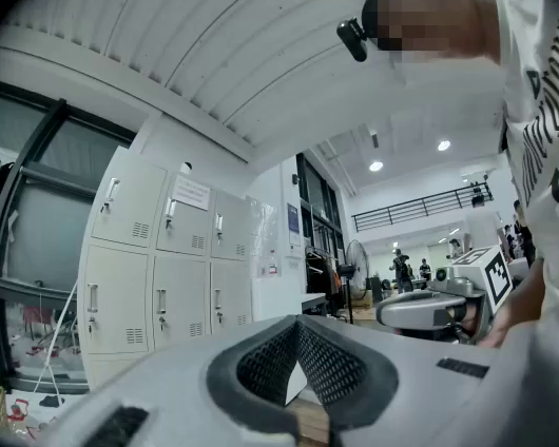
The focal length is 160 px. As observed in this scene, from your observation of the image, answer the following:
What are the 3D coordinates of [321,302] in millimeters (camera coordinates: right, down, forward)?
(501, 963, 1767)

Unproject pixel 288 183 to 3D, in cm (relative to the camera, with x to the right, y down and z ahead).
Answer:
(14.8, -67.8, 268.7)

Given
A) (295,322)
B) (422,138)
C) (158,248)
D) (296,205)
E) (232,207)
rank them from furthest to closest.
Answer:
(422,138), (296,205), (232,207), (158,248), (295,322)

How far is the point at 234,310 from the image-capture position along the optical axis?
0.871 metres

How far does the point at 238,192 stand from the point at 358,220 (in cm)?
525.1

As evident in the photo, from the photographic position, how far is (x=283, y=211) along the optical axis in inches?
93.55

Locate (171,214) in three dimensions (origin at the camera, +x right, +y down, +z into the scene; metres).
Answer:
(-0.551, -0.052, 0.742)

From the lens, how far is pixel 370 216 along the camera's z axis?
5.487m

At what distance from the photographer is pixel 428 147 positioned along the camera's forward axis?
3.802 m

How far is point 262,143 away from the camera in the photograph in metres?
1.856

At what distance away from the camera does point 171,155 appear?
48.88 inches

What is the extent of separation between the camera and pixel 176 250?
2.369 feet

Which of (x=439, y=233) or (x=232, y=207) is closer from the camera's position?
(x=232, y=207)

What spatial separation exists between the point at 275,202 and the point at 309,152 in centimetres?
268.2

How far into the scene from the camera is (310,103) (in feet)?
4.452

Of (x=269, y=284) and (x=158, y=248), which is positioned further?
(x=269, y=284)

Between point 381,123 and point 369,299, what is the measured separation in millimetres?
5065

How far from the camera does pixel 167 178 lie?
0.755 metres

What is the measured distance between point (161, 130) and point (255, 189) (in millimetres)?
1211

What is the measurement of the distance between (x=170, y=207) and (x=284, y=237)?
1664mm

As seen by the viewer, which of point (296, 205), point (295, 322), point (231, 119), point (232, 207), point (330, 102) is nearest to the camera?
point (295, 322)

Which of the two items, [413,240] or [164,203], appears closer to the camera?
[164,203]

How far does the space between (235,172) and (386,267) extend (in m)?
5.760
